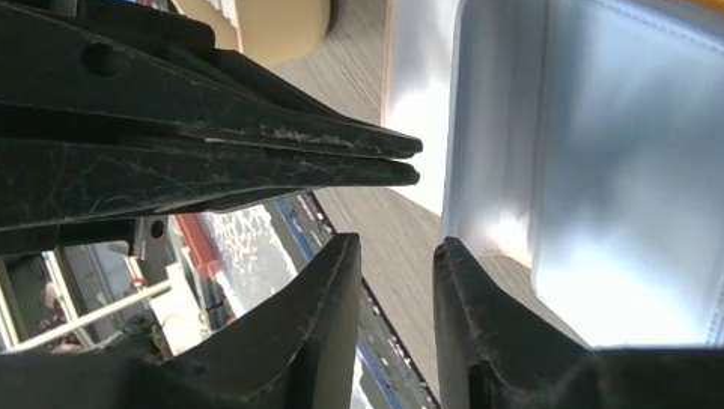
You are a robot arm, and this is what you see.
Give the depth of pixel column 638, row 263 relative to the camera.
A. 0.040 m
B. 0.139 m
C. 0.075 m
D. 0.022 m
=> B. 0.139 m
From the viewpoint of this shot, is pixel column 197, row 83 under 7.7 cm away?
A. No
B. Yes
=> A. No
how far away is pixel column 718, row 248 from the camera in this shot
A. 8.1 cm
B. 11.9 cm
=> B. 11.9 cm
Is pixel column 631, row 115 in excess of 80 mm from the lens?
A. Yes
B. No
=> A. Yes
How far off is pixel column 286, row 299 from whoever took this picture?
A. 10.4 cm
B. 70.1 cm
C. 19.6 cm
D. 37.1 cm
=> A. 10.4 cm
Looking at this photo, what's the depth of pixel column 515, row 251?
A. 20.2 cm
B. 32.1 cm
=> A. 20.2 cm
